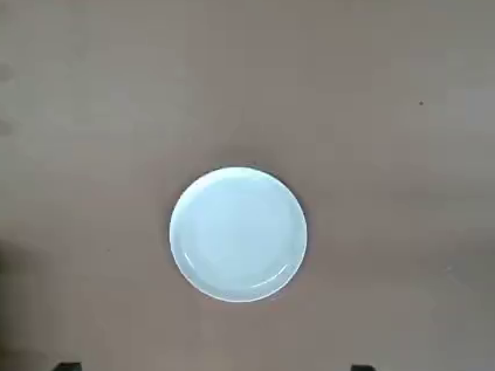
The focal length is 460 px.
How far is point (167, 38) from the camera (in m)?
0.590
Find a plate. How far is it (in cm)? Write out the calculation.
Location: (236, 229)
Edges: (170, 234), (306, 234)
Span in the image = 306 − 170 = 136 px
Physical span ≈ 18.4 cm
Depth = focal length × physical span / span in the image = 460 × 18.4 / 136 = 62.2 cm
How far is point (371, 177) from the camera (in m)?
0.608
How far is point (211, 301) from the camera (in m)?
0.653
